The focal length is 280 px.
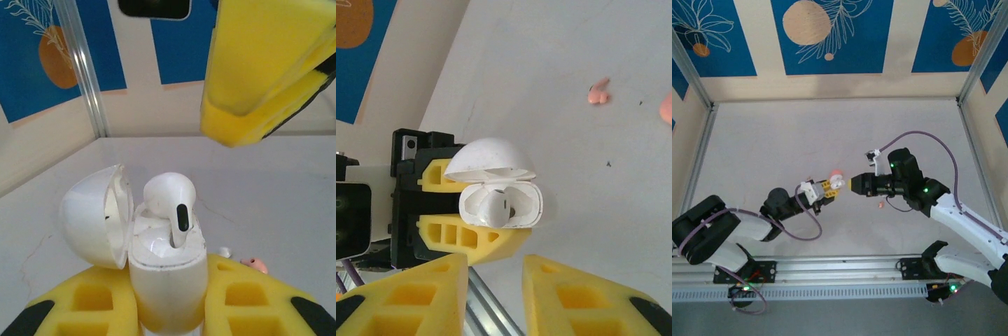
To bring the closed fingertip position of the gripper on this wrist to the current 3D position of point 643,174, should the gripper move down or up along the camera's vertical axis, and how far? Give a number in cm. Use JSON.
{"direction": "up", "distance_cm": 2.7}

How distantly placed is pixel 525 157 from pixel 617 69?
249 millimetres

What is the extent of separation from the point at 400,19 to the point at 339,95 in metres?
0.219

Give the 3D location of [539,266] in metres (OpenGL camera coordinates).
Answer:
(0.010, -0.029, -0.080)

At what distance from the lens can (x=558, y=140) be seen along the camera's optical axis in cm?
34.5

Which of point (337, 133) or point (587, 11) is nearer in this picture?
point (587, 11)

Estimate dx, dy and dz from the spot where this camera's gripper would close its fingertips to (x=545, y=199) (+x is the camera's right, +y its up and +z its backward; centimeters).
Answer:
(2.1, 2.0, -2.5)

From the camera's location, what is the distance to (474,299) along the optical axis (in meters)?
0.388

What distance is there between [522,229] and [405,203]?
0.270 feet

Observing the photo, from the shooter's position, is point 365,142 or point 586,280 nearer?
point 586,280

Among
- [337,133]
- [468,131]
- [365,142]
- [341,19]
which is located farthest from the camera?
[365,142]

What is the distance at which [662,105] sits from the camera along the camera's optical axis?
0.247 meters

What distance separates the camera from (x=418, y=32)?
645 mm

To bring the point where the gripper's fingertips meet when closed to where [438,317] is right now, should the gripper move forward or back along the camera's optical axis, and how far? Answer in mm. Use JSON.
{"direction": "back", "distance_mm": 38}

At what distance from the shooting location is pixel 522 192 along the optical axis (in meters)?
0.121

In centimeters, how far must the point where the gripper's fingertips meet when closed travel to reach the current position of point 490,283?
30.5

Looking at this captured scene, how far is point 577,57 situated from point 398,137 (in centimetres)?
26.2

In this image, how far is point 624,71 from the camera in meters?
0.301

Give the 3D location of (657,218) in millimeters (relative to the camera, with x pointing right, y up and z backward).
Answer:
(134, -45, -246)

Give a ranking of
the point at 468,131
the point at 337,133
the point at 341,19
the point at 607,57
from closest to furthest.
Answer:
the point at 607,57 → the point at 468,131 → the point at 341,19 → the point at 337,133

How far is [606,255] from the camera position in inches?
10.62

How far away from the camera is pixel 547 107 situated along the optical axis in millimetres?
370

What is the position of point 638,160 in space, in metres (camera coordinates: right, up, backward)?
(0.129, 0.007, -0.269)

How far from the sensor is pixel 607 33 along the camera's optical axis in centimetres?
32.9

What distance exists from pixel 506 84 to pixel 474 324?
0.362m
